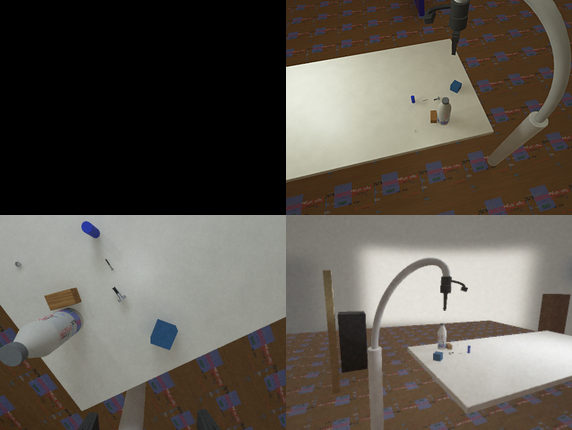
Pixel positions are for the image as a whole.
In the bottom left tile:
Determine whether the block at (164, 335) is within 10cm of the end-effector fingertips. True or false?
False

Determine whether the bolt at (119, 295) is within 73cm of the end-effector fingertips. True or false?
True

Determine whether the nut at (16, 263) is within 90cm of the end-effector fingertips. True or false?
True

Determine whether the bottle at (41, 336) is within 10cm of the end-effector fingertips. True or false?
False

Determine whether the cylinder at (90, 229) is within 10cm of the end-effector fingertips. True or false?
False

